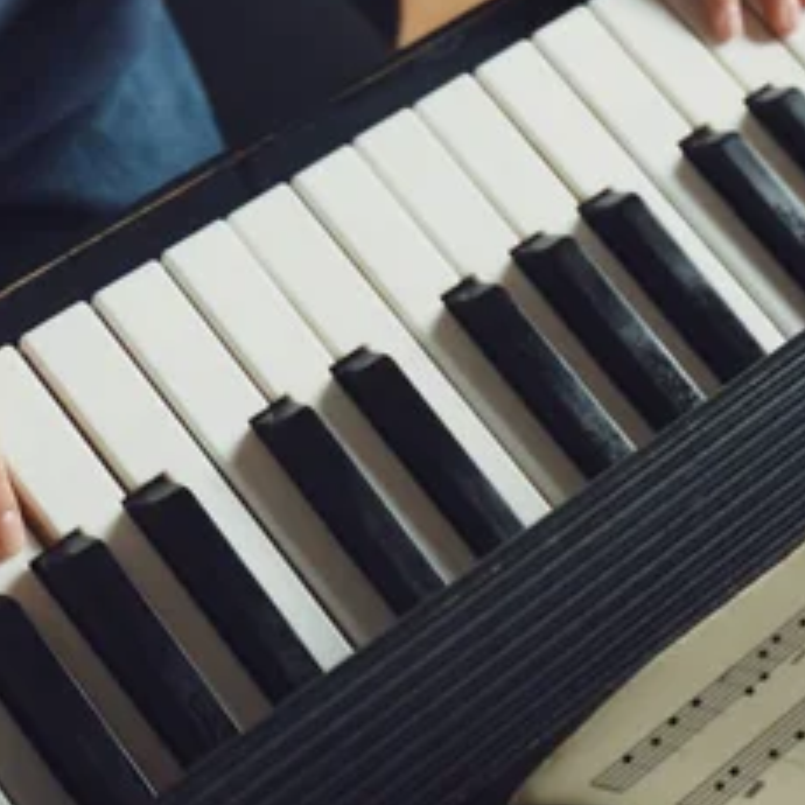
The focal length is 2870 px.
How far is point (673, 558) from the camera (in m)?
0.850
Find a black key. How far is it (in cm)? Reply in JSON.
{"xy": [50, 708], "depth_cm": 82.7}
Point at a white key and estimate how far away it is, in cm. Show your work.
Pixel: (103, 495)
Edges: (8, 351), (250, 726)
Size in pixels = √((250 − 8)² + (726 − 351)²) = 446 px
Real size ≈ 13.4 cm
Depth = focal length × real size ÷ size in pixels = 2870 × 13.4 ÷ 446 = 86.2 cm
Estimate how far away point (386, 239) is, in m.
0.923
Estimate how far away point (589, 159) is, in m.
0.950
